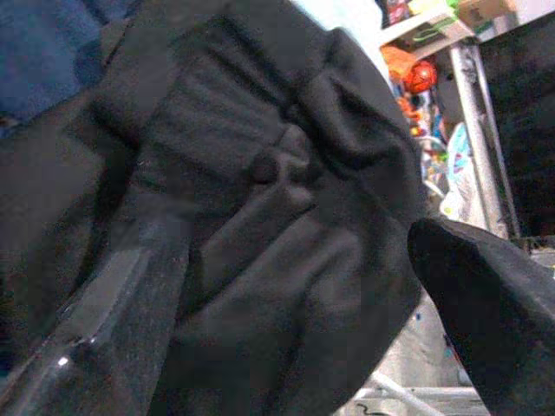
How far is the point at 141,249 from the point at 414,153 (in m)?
0.148

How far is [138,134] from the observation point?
0.466ft

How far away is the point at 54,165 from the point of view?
0.143m

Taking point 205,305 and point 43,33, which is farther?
point 43,33

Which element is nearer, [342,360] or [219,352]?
[219,352]

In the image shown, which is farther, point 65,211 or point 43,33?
point 43,33

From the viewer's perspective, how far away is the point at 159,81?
15.1 cm

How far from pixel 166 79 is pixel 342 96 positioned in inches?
3.24

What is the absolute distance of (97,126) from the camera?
0.151m

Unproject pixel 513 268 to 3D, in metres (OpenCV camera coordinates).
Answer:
(0.045, 0.012, 0.066)

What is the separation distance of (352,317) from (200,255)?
0.075m

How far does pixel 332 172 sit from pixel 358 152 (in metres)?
0.016

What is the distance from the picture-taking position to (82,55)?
0.166 metres

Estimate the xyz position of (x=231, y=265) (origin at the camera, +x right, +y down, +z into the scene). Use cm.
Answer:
(-1.9, 2.3, 13.7)

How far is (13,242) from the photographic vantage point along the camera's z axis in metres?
0.131

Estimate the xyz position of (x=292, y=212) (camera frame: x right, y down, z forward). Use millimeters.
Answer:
(6, 3, 149)

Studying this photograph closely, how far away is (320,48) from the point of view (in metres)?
0.168

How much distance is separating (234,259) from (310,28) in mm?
116

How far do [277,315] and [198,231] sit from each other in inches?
1.83

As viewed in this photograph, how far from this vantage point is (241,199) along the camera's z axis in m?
0.145

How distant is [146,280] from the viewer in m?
0.069
